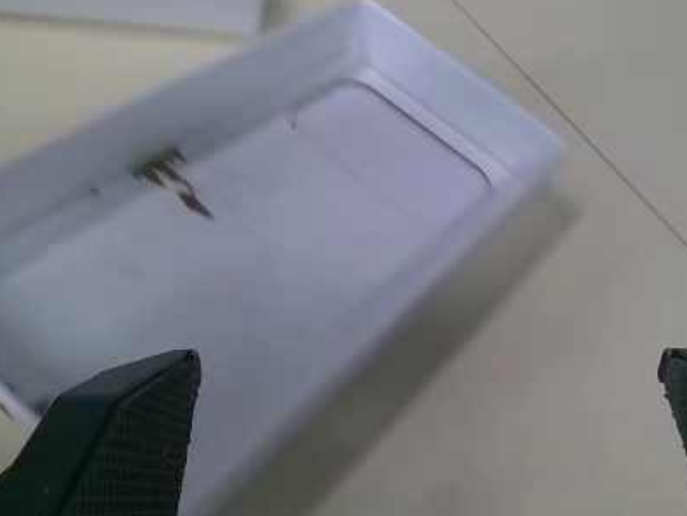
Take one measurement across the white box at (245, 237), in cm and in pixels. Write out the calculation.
Real span: about 11.2 cm
Edge pixels: (122, 109), (365, 361)
Span in the image = sqrt((365 - 122)^2 + (361 - 109)^2) = 350 px
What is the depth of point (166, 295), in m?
0.204
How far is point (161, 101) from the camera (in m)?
0.225
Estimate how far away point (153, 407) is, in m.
0.083
